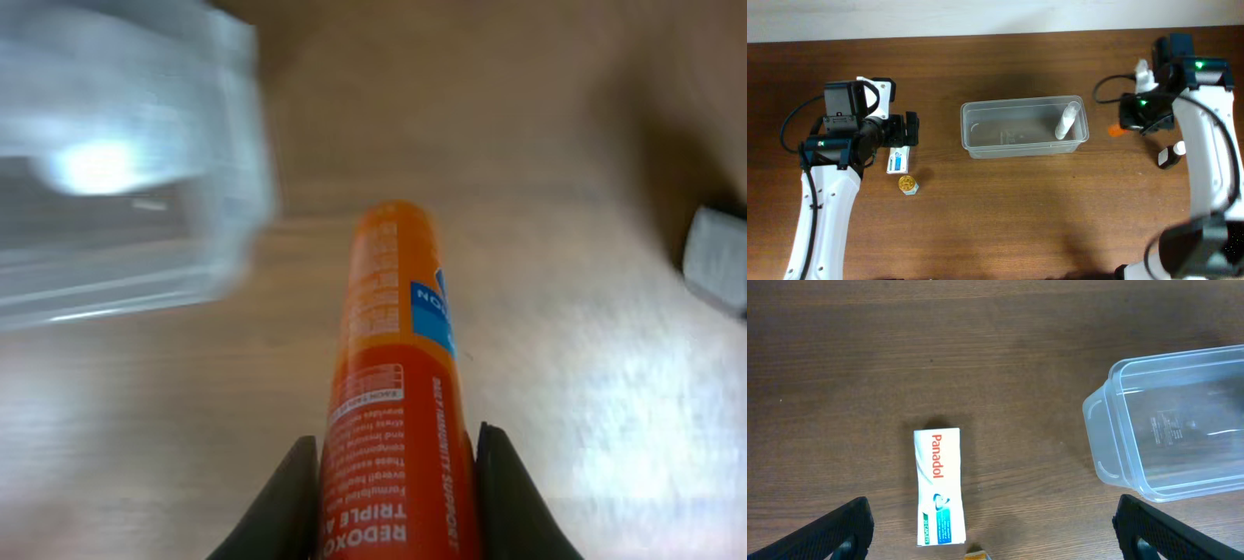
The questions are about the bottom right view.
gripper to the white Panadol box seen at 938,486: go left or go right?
Left
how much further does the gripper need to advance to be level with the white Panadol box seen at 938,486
13.8 centimeters
